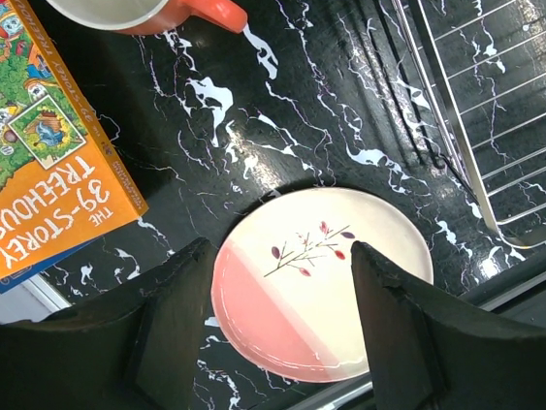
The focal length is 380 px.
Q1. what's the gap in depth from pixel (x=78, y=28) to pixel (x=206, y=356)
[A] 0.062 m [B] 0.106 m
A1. B

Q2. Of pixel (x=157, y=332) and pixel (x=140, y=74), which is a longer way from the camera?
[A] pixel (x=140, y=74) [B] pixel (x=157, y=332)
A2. A

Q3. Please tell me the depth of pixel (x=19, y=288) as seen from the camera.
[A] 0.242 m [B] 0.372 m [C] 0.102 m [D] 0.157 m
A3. B

